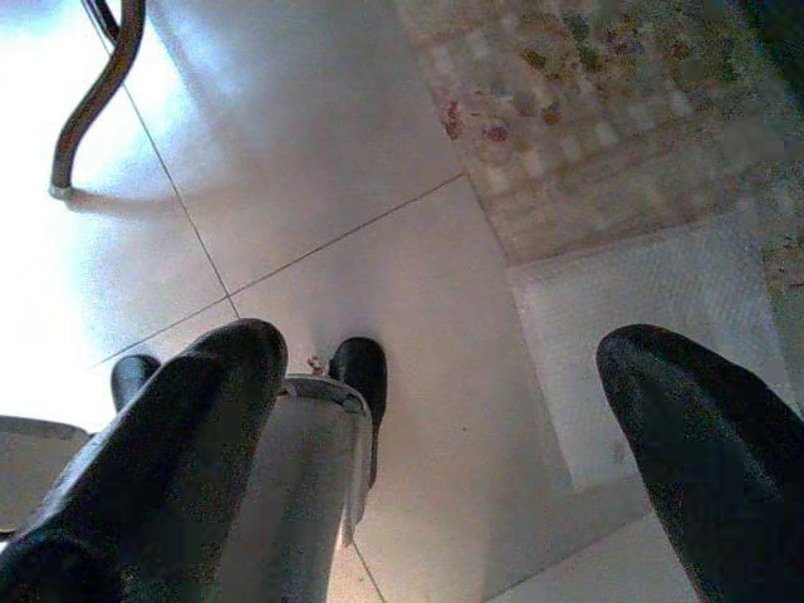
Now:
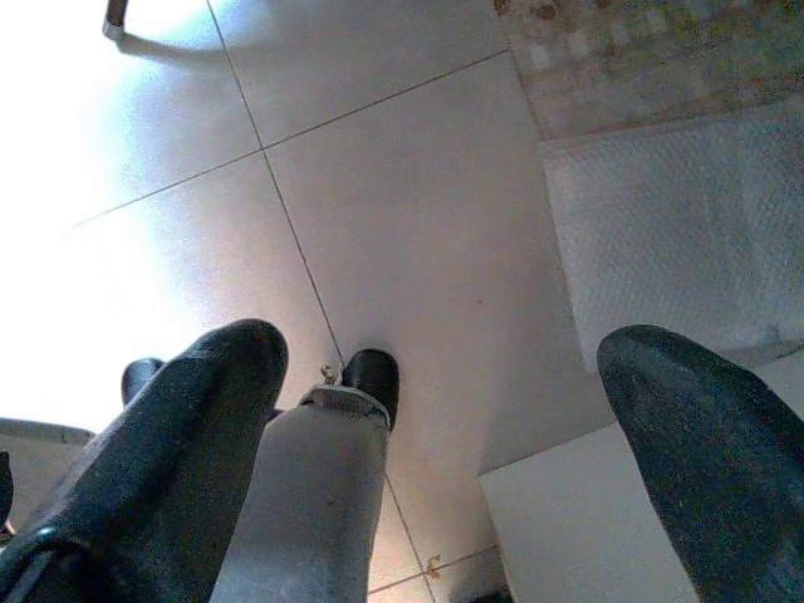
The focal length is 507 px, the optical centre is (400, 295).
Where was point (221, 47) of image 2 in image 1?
[174, 194]
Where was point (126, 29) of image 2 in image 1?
[73, 186]
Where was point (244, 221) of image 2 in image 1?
hidden
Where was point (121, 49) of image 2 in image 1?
[70, 207]
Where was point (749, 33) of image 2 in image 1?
[693, 141]
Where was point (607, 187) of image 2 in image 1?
[576, 303]
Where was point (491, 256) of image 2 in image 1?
[469, 383]
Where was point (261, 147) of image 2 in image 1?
[227, 294]
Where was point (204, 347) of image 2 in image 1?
on the gripper
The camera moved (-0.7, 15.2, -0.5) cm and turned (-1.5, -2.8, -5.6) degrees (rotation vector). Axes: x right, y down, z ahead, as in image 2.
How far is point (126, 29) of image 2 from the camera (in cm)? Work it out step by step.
Match in image 1: (73, 186)
Lens distortion: small
Without the rotation = (73, 186) rotated by (1.5, 2.8, 5.6) degrees = (117, 146)
Disparity in y = 146 - 29 = 117 px
Pixels from centre = 146 - 295 = -149 px
Depth = (focal length * move down - pixels from centre * move ahead) / disparity = (507 * 15.2 - (-149) * (-0.5)) / 117 = (7706.4 - 74.5) / 117 = 7631.9 / 117 = 65.2 cm
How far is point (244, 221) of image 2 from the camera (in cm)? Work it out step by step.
Match in image 1: hidden, so can't triangulate
Estimated depth: about 64.2 cm
